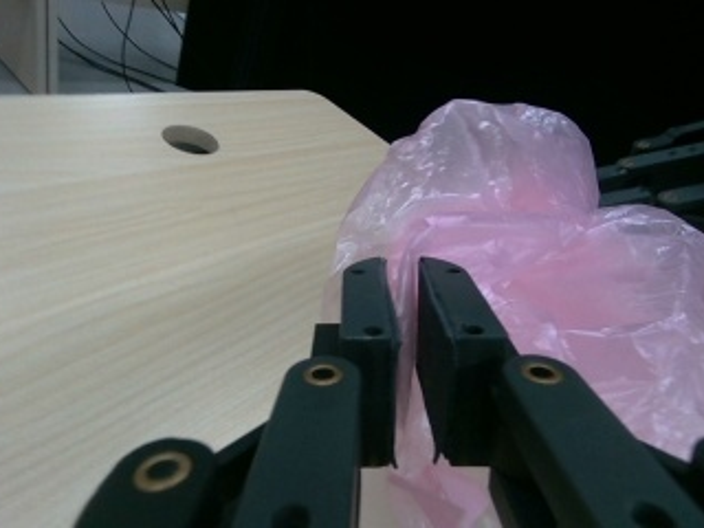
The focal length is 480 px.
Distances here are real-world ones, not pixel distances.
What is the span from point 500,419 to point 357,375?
25 millimetres

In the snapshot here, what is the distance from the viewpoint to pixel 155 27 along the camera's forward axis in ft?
7.01

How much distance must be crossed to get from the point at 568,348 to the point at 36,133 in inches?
15.61

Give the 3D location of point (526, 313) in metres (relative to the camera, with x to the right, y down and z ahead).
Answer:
(0.049, 0.014, 0.133)

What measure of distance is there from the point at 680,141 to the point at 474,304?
226 mm

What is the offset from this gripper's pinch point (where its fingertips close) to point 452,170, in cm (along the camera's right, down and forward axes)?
(2.4, -4.1, 5.9)

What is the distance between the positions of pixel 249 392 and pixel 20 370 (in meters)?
0.11

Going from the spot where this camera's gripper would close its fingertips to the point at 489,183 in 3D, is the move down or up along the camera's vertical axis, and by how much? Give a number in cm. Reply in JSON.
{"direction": "up", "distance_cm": 3.7}

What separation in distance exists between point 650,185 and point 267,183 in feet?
0.97

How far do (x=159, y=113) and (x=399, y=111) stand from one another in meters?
0.94

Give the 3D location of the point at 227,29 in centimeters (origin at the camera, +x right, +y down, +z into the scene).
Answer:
(-37.0, -70.0, 143.1)

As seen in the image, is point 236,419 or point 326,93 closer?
point 236,419

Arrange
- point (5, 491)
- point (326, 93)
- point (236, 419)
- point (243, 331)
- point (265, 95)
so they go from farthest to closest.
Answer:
1. point (326, 93)
2. point (265, 95)
3. point (243, 331)
4. point (236, 419)
5. point (5, 491)

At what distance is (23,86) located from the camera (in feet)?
5.11

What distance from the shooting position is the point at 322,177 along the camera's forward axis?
1.553ft

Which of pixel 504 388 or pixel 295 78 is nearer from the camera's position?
pixel 504 388

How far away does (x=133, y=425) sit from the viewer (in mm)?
225

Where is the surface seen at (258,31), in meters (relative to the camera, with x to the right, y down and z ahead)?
(-0.269, -0.672, 1.386)

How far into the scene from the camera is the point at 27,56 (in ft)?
4.89

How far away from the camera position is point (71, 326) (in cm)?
25.1

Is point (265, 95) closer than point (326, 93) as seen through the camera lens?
Yes

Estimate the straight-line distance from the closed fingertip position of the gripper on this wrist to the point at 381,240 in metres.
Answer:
0.04

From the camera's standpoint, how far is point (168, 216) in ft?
1.13

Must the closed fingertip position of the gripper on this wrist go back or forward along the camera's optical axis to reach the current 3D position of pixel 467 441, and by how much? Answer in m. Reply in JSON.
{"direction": "back", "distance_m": 0.031}

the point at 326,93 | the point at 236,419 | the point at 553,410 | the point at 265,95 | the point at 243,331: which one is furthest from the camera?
the point at 326,93

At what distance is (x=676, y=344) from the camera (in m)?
0.12

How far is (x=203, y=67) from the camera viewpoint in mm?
1521
